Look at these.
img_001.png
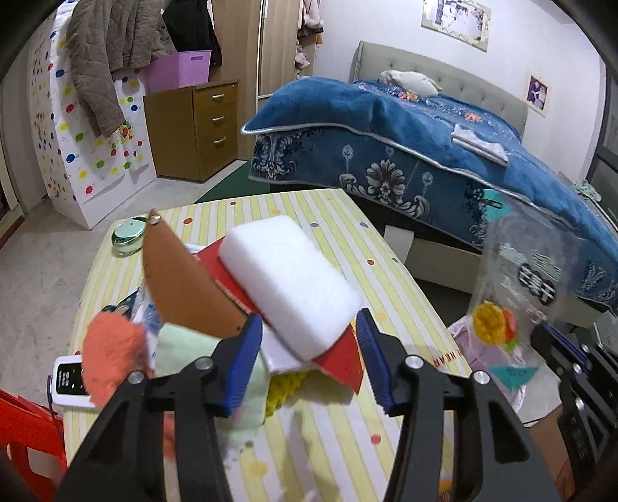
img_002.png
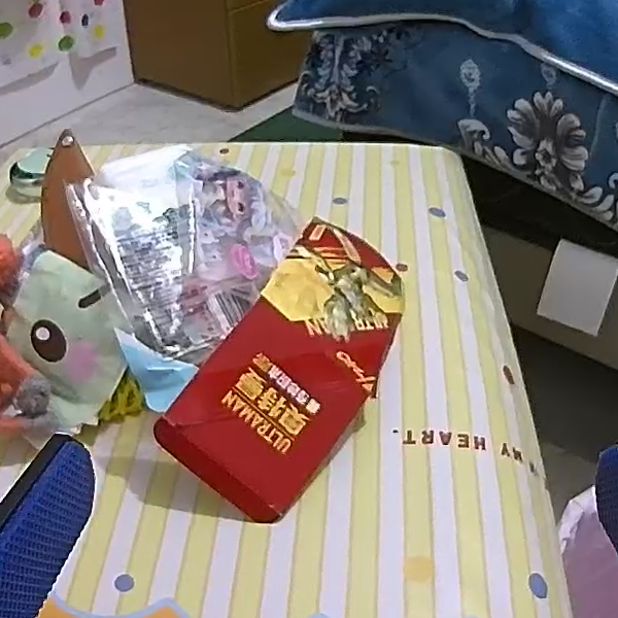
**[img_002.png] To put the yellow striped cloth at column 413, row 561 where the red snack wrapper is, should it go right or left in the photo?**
left

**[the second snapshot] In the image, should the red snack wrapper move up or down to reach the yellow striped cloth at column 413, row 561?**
down

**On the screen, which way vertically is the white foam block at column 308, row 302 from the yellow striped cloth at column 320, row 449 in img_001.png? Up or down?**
up

